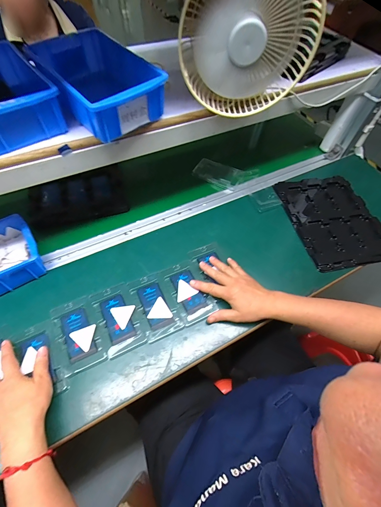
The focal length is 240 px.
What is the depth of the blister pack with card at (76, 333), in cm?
44.1
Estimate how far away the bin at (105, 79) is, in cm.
39.3
